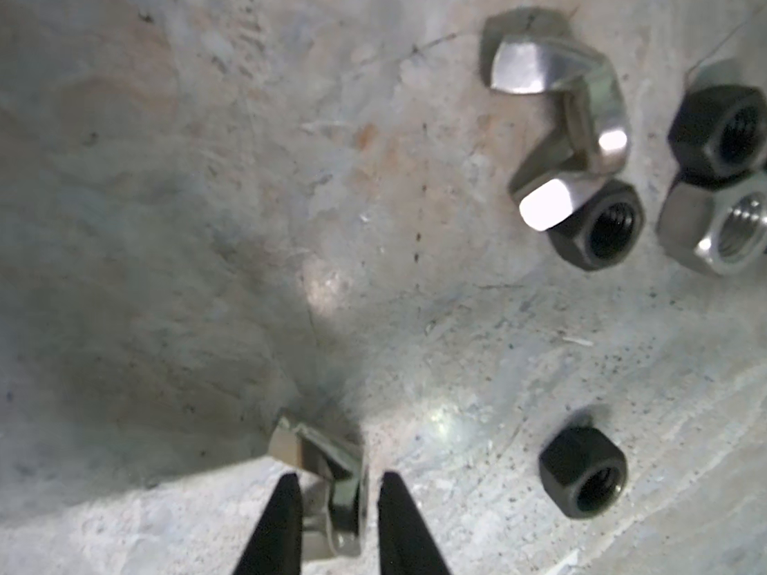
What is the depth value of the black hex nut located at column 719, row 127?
Its depth is about 4.0 in.

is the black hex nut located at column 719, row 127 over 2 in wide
no

